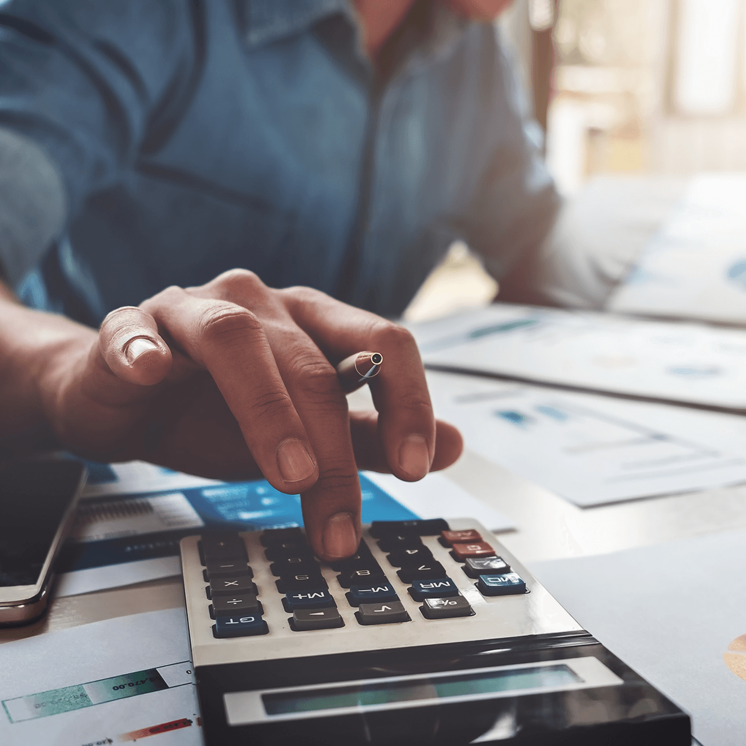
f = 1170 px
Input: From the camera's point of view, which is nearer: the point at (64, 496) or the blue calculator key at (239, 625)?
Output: The blue calculator key at (239, 625).
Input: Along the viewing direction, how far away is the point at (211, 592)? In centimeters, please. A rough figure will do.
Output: 35 centimeters.
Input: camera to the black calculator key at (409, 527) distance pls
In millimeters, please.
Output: 404 millimeters.
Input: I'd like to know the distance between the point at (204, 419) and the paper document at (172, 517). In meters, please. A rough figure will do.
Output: 0.04 meters.
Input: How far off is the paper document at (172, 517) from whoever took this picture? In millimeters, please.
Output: 439 millimeters.
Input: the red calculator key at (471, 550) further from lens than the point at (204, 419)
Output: No.
